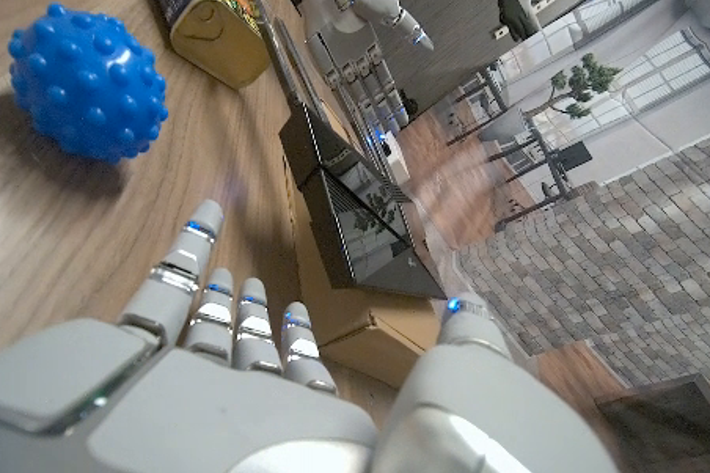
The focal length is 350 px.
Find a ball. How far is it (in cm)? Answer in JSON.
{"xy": [87, 80], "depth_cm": 14.4}
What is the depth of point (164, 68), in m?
0.28
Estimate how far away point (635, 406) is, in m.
0.47
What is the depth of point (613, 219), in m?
0.63
